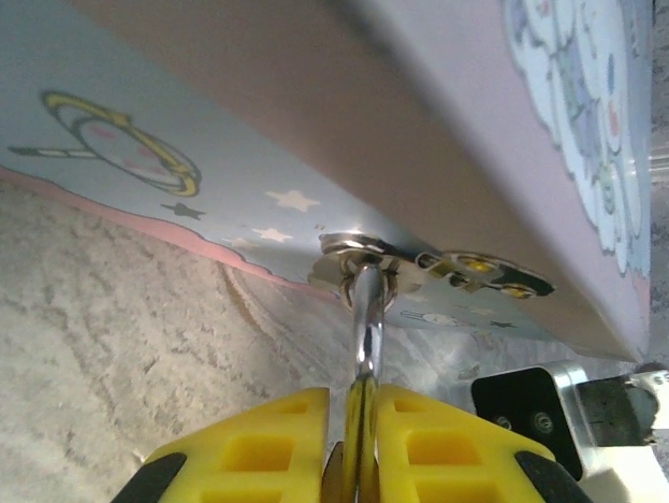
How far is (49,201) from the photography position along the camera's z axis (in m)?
0.07

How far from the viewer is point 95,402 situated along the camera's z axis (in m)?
0.08

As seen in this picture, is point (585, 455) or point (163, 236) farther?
point (585, 455)

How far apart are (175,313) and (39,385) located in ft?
0.09

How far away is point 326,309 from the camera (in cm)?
13.1

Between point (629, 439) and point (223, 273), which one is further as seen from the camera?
point (629, 439)

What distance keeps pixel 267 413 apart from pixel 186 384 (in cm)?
2.6

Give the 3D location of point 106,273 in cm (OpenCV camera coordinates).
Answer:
(-4.3, 0.4, 8.0)

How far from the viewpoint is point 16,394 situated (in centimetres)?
6.8

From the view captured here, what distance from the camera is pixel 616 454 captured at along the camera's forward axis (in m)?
0.15

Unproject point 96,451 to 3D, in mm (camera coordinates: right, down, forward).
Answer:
(-44, 37, 78)

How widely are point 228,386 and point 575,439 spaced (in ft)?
0.41

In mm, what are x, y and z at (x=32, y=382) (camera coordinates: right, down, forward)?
(-51, 22, 70)

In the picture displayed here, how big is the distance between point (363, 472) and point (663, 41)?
71.7 centimetres

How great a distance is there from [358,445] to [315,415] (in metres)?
0.01

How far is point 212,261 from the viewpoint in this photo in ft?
0.32

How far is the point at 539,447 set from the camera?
0.06 m

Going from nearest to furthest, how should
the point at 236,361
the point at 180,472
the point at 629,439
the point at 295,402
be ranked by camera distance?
the point at 180,472, the point at 295,402, the point at 236,361, the point at 629,439

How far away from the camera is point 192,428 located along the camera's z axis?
0.09 metres

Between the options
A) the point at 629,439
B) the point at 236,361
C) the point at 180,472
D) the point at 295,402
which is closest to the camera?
the point at 180,472

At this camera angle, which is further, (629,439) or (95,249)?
(629,439)

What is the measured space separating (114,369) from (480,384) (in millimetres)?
144

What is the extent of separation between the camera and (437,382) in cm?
19.2
